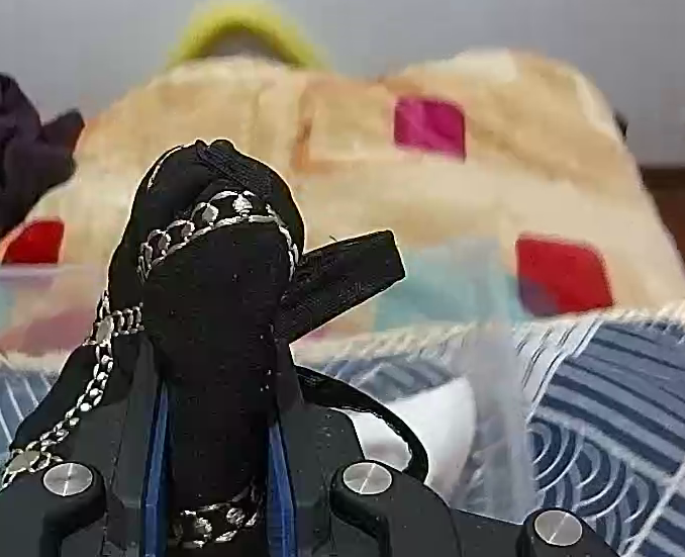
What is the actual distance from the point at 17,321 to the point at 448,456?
0.208 m

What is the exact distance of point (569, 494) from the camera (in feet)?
0.713

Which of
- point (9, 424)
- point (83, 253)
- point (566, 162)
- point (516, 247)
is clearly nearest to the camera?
point (9, 424)

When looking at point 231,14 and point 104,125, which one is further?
point 231,14

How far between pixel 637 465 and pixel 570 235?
37.4 centimetres

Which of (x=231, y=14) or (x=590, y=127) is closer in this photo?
(x=590, y=127)

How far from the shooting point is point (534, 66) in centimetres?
75.7

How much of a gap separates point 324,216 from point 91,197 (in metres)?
0.264

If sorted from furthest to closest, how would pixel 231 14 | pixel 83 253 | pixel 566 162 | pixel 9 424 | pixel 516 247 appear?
pixel 231 14
pixel 566 162
pixel 83 253
pixel 516 247
pixel 9 424

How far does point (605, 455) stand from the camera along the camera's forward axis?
224mm

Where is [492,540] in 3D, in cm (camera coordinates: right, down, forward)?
(2.2, 3.6, 8.0)

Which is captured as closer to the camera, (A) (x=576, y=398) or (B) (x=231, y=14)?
(A) (x=576, y=398)

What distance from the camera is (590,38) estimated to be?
1413 mm

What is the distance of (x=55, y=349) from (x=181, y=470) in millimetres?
216

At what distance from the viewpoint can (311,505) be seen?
0.264 feet

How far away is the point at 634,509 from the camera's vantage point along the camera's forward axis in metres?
0.207

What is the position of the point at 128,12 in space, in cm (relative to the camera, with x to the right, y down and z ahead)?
(-50.5, -64.7, 136.0)

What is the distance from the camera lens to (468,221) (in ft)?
1.850

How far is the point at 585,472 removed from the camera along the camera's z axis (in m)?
0.221

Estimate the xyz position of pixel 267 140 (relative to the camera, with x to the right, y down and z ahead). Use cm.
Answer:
(-8.2, -15.4, 68.2)

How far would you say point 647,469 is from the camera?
0.215 m

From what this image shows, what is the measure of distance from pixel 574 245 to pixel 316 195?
0.252m

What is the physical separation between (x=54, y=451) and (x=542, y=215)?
0.551 meters
